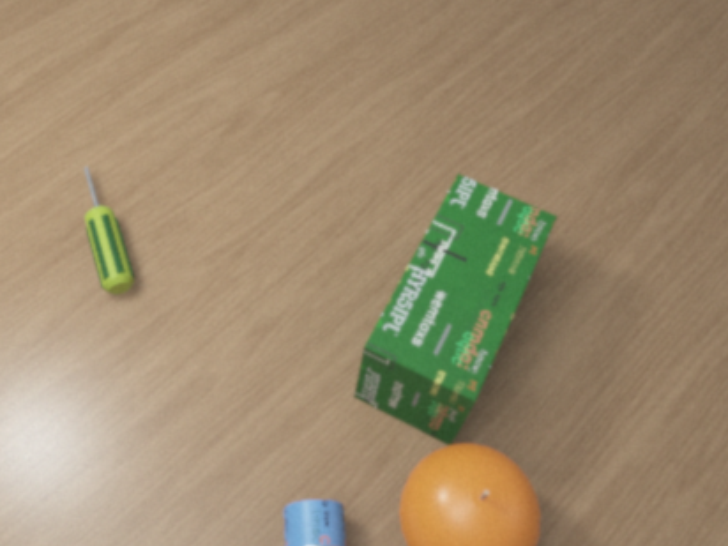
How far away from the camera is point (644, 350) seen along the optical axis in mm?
537

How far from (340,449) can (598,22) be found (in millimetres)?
427

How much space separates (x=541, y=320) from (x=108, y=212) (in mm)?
294

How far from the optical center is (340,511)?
0.44m

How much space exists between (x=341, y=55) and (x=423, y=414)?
0.31 m

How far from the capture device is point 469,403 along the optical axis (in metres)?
0.43

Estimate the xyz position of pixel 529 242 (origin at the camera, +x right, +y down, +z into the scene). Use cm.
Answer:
(9.5, -1.8, 48.0)

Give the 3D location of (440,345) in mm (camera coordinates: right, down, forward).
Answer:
(41, 39, 442)

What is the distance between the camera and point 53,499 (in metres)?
0.46

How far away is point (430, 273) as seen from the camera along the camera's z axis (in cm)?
46.4

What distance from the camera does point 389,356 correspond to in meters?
0.44

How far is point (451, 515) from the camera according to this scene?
1.346ft

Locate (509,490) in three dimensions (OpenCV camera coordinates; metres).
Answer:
(0.072, 0.108, 0.418)

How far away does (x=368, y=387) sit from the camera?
0.48m

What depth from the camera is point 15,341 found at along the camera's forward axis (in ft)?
1.65
